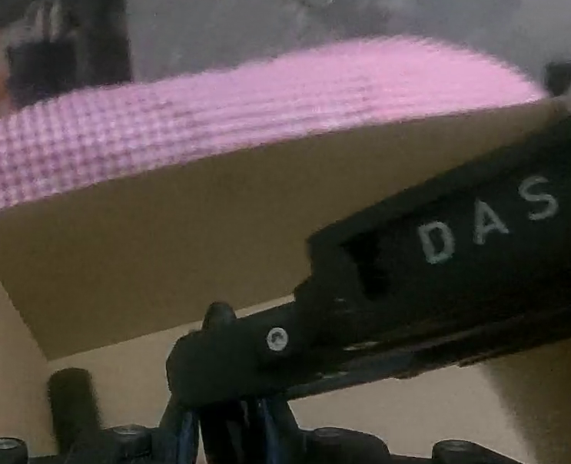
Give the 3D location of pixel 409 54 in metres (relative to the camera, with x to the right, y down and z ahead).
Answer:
(0.112, -0.158, 0.487)

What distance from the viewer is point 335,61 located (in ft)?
1.500

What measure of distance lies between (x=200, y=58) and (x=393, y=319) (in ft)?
4.214

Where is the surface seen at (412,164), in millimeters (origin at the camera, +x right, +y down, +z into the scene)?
(63, -34, 281)

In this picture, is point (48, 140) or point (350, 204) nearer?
point (350, 204)

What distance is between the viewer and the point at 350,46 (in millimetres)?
501

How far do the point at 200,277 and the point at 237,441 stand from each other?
15.7cm

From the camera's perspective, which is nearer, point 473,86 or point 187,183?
point 187,183

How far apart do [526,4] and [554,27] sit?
146 millimetres

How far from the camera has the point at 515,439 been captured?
10.73 inches

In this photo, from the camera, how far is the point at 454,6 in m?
1.620

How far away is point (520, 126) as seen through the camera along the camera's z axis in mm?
290

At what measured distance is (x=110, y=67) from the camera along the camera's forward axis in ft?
3.504

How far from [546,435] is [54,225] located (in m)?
0.265

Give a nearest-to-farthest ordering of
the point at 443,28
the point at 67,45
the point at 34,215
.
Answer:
the point at 34,215 < the point at 67,45 < the point at 443,28

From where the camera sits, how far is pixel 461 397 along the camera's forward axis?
286mm

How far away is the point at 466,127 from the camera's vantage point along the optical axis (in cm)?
27.6
